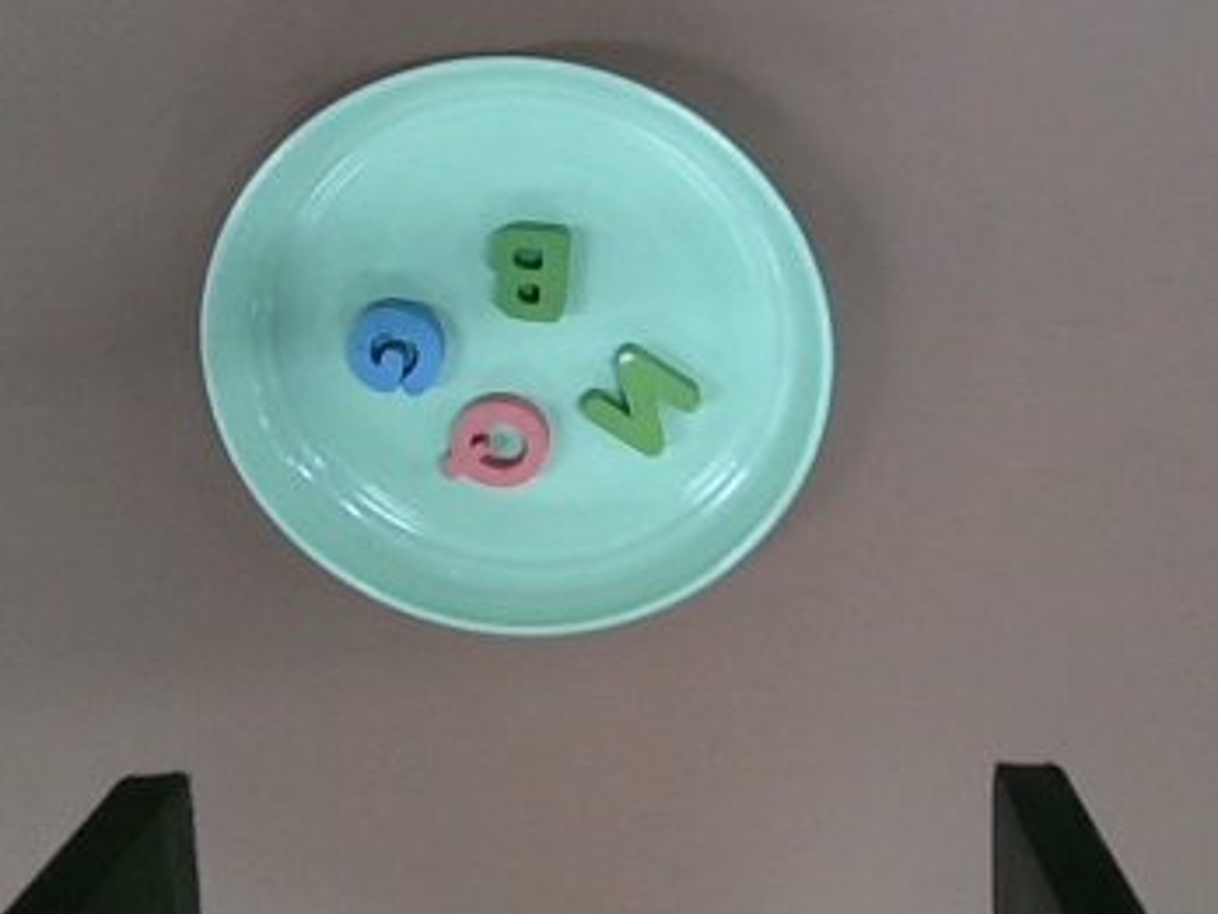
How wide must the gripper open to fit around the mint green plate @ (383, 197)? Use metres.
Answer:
Something like 0.197m.
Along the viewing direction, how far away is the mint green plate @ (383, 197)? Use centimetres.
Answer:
That's 42.9cm.
